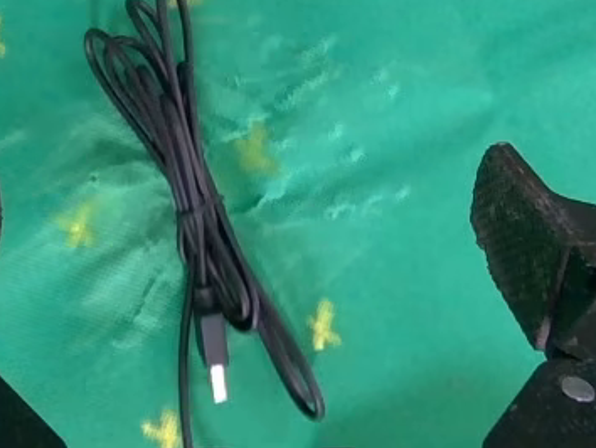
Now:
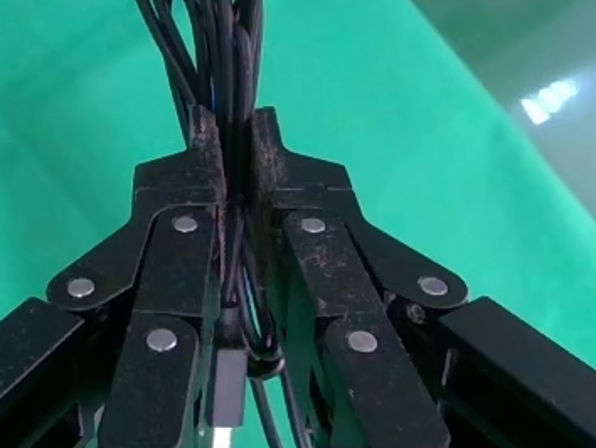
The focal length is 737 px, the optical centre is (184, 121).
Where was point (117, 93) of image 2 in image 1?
out of view
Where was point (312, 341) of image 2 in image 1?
on the gripper
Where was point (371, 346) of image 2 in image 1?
on the gripper
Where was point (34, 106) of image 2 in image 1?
[528, 68]
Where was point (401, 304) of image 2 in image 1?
on the gripper
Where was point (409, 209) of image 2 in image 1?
out of view
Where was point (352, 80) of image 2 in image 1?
out of view
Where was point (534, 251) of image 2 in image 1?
out of view
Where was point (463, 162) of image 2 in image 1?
out of view
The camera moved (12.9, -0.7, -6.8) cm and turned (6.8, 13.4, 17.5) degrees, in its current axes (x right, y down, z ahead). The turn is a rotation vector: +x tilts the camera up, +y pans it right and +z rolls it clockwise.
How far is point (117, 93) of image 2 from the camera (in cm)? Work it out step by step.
In image 1: out of view, so can't triangulate
Depth by eye: about 37.9 cm
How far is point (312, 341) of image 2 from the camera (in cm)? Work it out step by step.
In image 1: it moves with the camera, so can't triangulate
Depth by eye: about 9.3 cm
